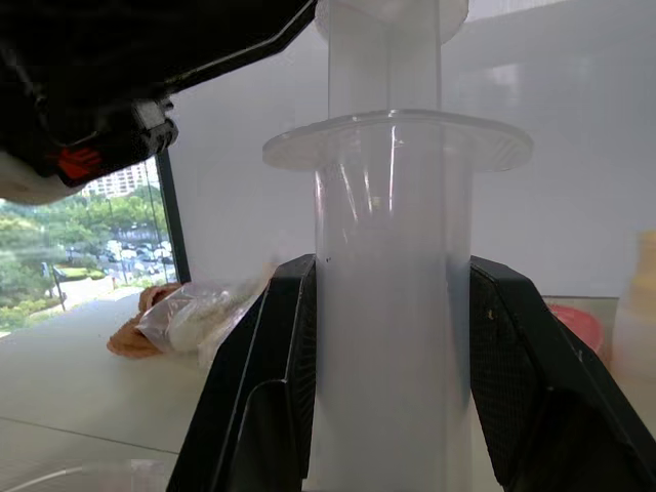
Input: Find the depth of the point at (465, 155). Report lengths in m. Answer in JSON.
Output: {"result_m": 0.09}
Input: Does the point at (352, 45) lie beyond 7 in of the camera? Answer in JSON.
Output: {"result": false}
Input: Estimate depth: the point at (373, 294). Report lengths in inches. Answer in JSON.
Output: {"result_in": 3}
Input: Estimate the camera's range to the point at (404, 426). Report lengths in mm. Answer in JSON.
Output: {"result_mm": 81}
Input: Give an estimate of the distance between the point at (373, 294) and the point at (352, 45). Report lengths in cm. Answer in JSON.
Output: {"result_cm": 6}
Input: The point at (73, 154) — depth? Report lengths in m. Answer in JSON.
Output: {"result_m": 0.11}
